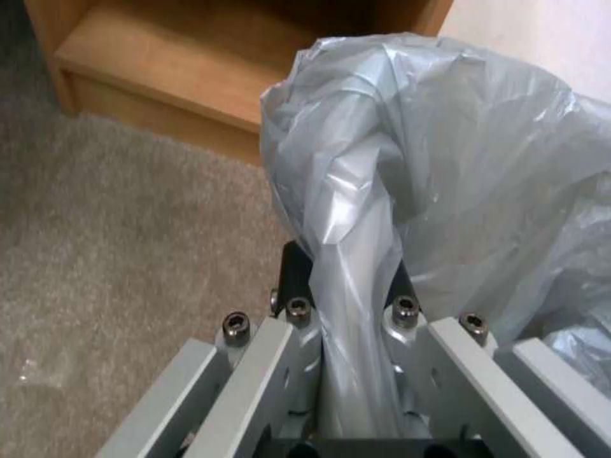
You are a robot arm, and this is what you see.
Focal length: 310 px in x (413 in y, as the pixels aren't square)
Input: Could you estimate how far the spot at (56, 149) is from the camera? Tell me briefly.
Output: Looks like 380 mm.
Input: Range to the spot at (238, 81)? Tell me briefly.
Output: That's 419 mm.
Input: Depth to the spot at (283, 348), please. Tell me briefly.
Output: I'd say 81 mm.
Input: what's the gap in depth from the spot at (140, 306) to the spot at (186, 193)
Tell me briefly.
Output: Approximately 72 mm.
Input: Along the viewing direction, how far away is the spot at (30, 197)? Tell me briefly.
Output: The spot at (30, 197) sits about 348 mm away.
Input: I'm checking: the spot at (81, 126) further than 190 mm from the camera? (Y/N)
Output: Y
